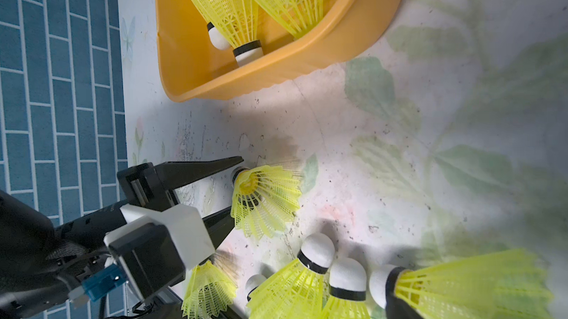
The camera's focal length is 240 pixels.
Q1. Direction to move the orange box at pixel (200, 71) so it's aligned with the gripper (right/left, image frame)?
A1. right

Q2. Would the gripper fingertips be able to reach the neon yellow-green plastic shuttlecock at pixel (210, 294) by moving at most 300 mm in a straight line? Return a boolean.
A2. true

Q3. With the orange box at pixel (200, 71) as the fixed target, is the neon yellow-green plastic shuttlecock moved down or up in the image?
A3. up

Q4. Is the gripper's fingertip position past the orange box at pixel (200, 71) after moving 400 mm forward? Return a boolean.
A4. true

